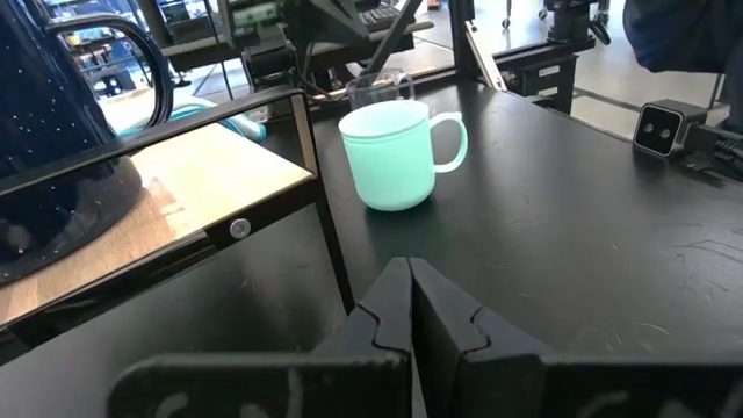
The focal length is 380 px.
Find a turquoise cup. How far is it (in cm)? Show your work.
Position in the image: (392, 180)
Opposite edges: (394, 100), (422, 201)
Span in pixels = sqrt((422 - 394)**2 + (201 - 100)**2) = 105 px
True span ~ 10.5 cm
Distance from the camera = focal length * true span / span in pixels = 380 * 10.5 / 105 = 38.0 cm
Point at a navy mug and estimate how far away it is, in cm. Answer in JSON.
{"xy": [55, 215], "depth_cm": 12.8}
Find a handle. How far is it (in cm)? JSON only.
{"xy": [99, 19], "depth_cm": 15.6}
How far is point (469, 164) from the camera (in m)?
0.433
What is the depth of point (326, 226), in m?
0.162
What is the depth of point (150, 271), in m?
0.123
